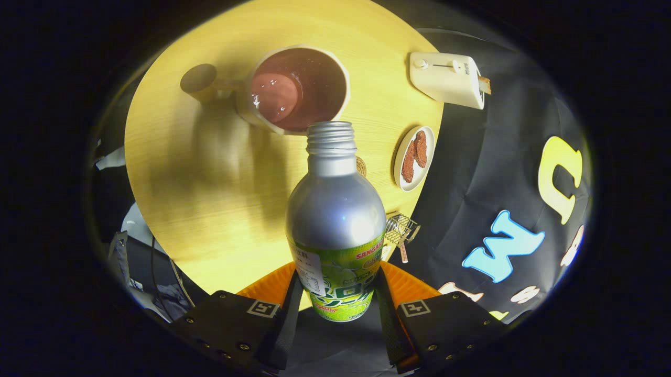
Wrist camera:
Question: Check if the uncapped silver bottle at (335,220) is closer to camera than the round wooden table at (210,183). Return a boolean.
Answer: true

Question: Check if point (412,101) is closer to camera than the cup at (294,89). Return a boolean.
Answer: false

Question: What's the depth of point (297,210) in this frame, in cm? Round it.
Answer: 9 cm

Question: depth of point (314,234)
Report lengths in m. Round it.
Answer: 0.08 m

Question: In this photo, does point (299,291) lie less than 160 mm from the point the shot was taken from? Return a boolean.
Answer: true

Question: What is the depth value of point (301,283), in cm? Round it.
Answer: 12 cm

